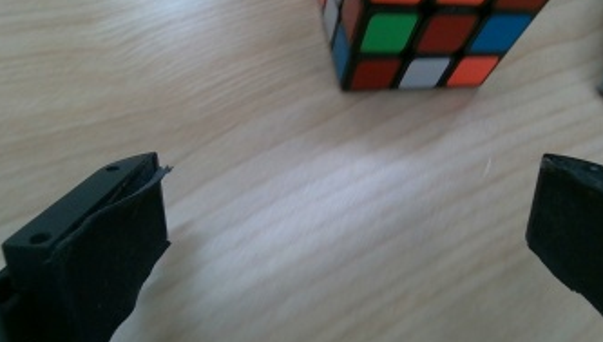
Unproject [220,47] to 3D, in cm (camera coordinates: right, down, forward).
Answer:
(-3.0, -4.6, 14.5)

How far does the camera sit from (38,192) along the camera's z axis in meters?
0.113

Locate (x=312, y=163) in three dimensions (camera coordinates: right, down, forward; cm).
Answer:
(0.4, -0.2, 12.8)

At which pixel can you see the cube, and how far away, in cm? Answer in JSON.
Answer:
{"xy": [449, 13], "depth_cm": 11.7}

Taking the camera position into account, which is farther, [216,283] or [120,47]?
[120,47]

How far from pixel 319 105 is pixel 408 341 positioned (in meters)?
0.079

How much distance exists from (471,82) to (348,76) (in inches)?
1.94

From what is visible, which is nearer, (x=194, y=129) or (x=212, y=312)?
(x=212, y=312)

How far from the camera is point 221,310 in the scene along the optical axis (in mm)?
105

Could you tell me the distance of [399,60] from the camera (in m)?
0.131

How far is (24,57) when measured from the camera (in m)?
0.134

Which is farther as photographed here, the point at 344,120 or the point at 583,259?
the point at 344,120

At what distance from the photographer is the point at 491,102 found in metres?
0.149

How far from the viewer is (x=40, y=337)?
6.2cm

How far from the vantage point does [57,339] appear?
0.203 feet

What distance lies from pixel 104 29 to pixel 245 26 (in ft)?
0.169

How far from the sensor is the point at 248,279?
109 mm

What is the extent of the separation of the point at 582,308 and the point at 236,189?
0.359ft
